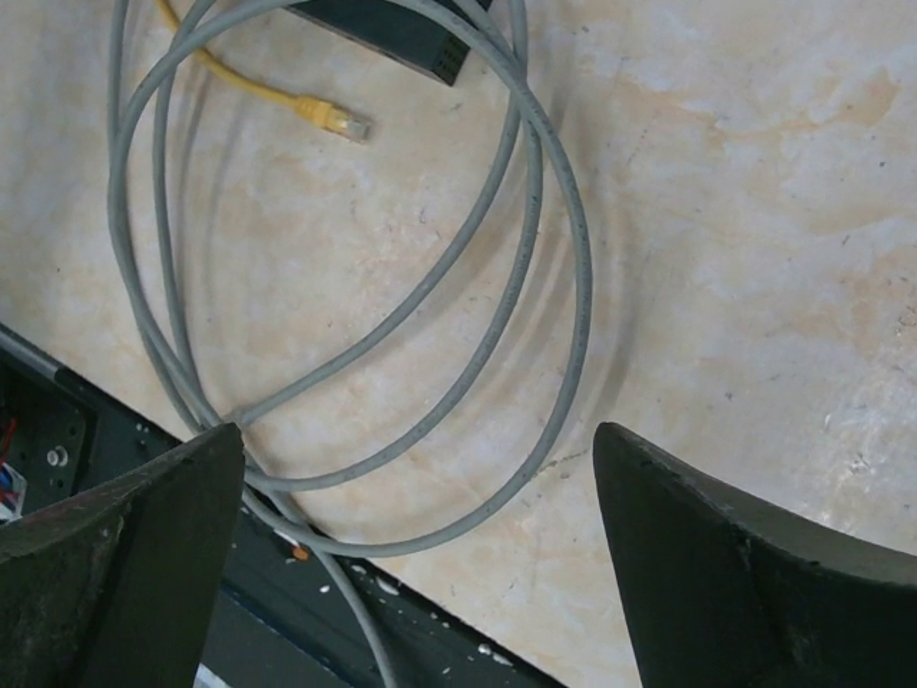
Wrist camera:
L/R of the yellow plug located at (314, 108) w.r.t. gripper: left
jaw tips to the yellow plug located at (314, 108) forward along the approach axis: 21.1 cm
